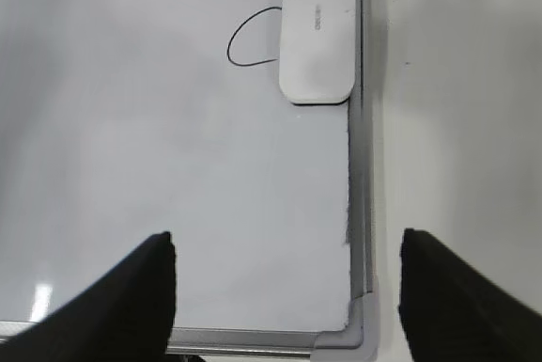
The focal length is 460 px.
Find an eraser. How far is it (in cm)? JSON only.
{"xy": [316, 33], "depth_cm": 38.3}
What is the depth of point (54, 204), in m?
0.391
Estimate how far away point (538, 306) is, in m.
0.342
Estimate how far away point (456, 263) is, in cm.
9.9
